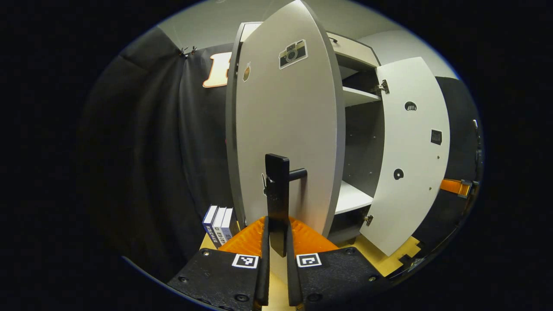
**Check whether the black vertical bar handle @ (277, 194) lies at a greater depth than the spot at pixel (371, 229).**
No.

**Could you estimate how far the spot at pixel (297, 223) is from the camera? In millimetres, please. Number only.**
116

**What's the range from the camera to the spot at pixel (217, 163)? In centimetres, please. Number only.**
61.9

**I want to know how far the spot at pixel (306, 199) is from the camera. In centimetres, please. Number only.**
12.6

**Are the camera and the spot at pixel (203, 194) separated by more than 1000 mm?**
No.

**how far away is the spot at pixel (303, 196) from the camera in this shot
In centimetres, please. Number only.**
12.9

